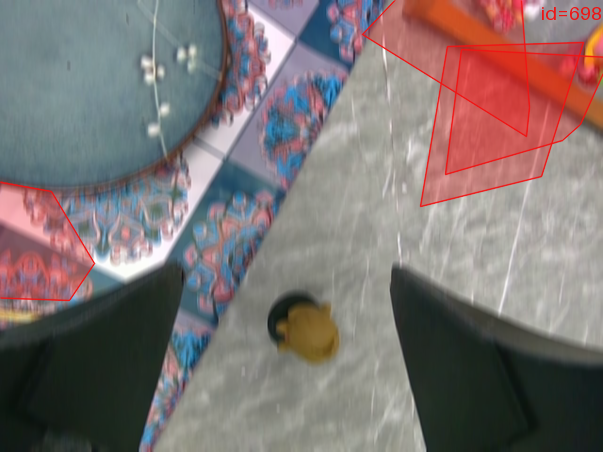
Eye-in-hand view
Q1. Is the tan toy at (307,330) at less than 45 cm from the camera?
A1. yes

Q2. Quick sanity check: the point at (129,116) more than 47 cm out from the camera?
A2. no

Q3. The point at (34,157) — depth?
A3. 23.3 cm

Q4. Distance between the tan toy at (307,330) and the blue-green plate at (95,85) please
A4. 22.3 cm

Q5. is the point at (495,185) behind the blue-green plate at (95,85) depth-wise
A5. yes

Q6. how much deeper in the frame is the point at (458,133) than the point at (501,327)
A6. 26.7 cm

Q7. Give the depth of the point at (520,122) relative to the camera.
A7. 37.3 cm

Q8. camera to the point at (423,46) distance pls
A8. 33.9 cm

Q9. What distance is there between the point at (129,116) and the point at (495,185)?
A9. 33.3 cm

